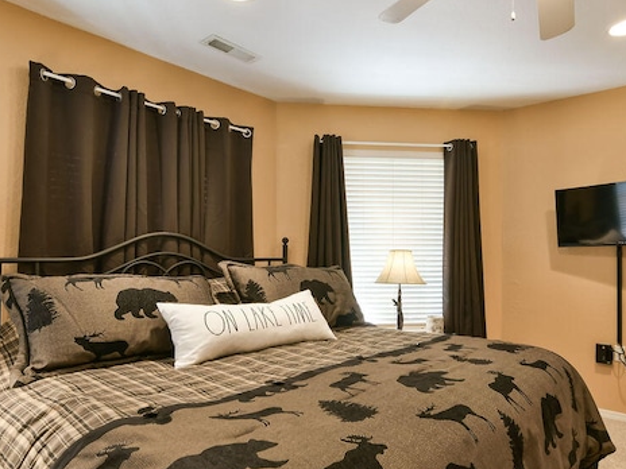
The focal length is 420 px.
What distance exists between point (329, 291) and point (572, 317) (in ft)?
6.83

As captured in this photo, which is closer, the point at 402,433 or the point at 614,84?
the point at 402,433

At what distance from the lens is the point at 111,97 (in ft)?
8.40

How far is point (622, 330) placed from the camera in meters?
2.93

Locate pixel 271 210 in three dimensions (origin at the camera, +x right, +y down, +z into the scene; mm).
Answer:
(-322, -187, 3524)

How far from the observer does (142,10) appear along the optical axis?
229cm

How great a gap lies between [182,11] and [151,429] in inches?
80.9

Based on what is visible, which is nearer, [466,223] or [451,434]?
[451,434]

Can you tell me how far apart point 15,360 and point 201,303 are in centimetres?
73

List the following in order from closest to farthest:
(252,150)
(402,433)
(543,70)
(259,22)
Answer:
(402,433)
(259,22)
(543,70)
(252,150)

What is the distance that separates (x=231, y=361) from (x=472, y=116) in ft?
9.90

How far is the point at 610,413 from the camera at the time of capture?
2970mm

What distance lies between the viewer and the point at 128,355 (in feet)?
5.90

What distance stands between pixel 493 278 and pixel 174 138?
277 centimetres

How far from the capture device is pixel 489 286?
3602 millimetres

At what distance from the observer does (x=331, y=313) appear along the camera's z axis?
2508 millimetres

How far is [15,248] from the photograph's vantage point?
223 cm

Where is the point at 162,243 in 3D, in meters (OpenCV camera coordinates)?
(-0.92, 0.06, 2.73)

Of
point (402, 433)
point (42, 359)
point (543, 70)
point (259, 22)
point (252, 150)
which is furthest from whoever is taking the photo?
point (252, 150)

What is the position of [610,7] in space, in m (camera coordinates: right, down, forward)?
(1.47, -1.12, 2.02)

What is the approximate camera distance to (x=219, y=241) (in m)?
3.06

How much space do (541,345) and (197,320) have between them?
9.50 feet

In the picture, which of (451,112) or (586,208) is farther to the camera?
(451,112)
